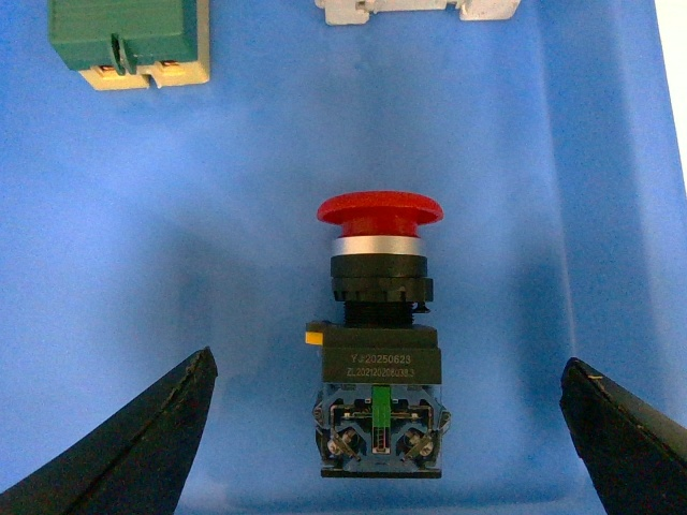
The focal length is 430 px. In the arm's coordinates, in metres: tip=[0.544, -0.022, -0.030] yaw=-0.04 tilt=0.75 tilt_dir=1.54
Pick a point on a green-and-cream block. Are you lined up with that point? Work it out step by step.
Green-and-cream block: pixel (130, 44)
Spot straight below the gripper: (376, 355)
Offset right in the picture: about -0.079 m
Offset up in the picture: about 0.094 m
Picture right, in the arm's axes = (cos(yaw), sin(yaw)) = (cos(-0.04), sin(-0.04)) = (0.999, -0.040)
Picture up, in the arm's axes = (-sin(yaw), cos(yaw)) = (0.040, 0.999)
Move = offset right * picture right + offset up * picture up = -0.079 * (0.999, -0.040) + 0.094 * (0.040, 0.999) = (-0.075, 0.097) m
Goal = tip + move = (0.544, -0.022) + (-0.075, 0.097) = (0.469, 0.075) m
Distance to move = sqrt((-0.075)^2 + 0.097^2) = 0.123 m
Lined up (within 0.02 m)? 0.123 >= 0.02, so no
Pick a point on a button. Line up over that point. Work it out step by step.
Button: pixel (378, 323)
Spot straight below the gripper: (376, 355)
Offset right in the picture: about 0.001 m
Offset up in the picture: about 0.008 m
Picture right, in the arm's axes = (cos(yaw), sin(yaw)) = (cos(-0.04), sin(-0.04)) = (0.999, -0.040)
Picture up, in the arm's axes = (-sin(yaw), cos(yaw)) = (0.040, 0.999)
Move = offset right * picture right + offset up * picture up = 0.001 * (0.999, -0.040) + 0.008 * (0.040, 0.999) = (0.001, 0.008) m
Goal = tip + move = (0.544, -0.022) + (0.001, 0.008) = (0.545, -0.014) m
Distance to move = sqrt(0.001^2 + 0.008^2) = 0.008 m
Already lined up (within 0.02 m)? 0.008 < 0.02, so yes
